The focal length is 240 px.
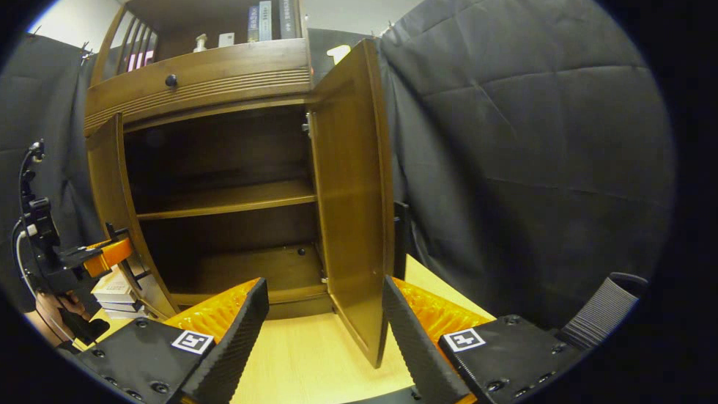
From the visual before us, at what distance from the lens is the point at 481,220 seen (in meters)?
0.86

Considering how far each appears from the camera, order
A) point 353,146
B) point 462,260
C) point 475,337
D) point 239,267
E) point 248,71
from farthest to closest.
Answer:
point 462,260, point 239,267, point 248,71, point 353,146, point 475,337

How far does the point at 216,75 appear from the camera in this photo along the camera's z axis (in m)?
0.31

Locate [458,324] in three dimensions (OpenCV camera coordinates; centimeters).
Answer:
(4.8, 6.4, 8.9)

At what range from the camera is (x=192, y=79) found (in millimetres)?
292

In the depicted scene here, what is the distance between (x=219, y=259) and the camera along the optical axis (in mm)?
689

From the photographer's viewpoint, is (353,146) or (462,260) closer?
(353,146)

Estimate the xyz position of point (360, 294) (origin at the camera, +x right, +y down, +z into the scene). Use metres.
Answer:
(0.005, 0.140, 0.293)

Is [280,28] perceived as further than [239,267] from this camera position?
No

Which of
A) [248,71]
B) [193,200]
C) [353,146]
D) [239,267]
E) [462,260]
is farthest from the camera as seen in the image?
[462,260]

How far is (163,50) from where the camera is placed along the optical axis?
407 millimetres

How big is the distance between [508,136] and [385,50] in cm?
96.5

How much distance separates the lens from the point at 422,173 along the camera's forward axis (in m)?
1.13

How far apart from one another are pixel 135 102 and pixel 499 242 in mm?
1181

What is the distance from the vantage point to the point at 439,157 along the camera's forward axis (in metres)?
1.01

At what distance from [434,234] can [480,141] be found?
1.803 ft

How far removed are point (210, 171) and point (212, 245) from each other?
1.028 ft

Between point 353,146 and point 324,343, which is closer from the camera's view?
point 353,146

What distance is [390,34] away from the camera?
1.04m

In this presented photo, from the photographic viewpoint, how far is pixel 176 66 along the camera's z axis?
0.27m

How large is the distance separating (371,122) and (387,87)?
3.943 feet

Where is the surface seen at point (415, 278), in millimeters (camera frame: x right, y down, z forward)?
(172, 260, 656)

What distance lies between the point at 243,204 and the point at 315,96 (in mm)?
269
